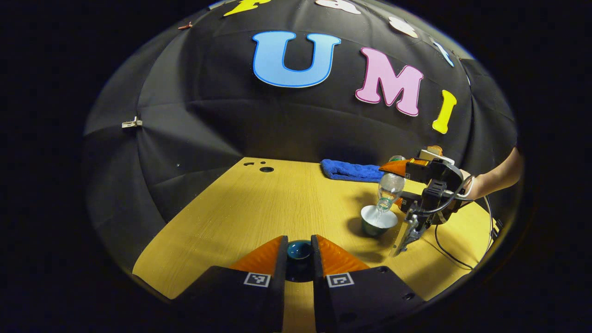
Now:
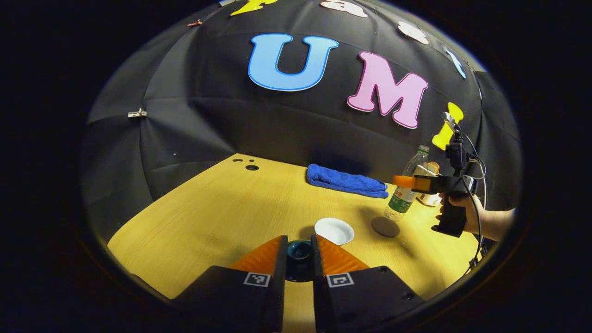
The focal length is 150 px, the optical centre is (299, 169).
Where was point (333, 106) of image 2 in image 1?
[342, 100]
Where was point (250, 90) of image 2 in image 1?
[256, 89]
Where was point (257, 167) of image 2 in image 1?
[271, 168]
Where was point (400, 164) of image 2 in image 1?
[406, 151]
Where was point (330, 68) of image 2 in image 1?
[336, 64]
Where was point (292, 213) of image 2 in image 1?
[329, 209]
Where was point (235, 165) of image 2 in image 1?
[248, 168]
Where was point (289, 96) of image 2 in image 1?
[298, 93]
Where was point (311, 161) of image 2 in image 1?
[324, 156]
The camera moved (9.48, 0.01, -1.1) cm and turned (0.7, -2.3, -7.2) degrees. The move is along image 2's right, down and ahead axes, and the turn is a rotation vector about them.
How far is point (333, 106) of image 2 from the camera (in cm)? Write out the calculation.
Match in image 1: (342, 100)
Lens distortion: too large to triangulate
Depth ≈ 51.7 cm
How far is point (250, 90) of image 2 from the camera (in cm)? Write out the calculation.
Match in image 1: (256, 89)
Lens distortion: too large to triangulate
Depth ≈ 48.9 cm
